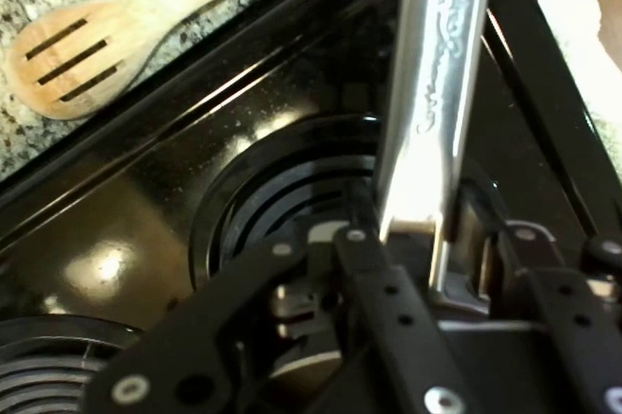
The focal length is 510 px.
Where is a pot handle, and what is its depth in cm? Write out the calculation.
Location: (440, 52)
Opposite edges: (389, 91), (471, 102)
Apparent span = √((471 - 389)² + (102 - 91)²) = 83 px
Actual span ≈ 2.4 cm
Distance = focal length · actual span / apparent span = 510 · 2.4 / 83 = 14.7 cm
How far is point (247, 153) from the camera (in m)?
0.266
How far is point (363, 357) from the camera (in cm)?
8.9
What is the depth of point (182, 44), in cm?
29.7
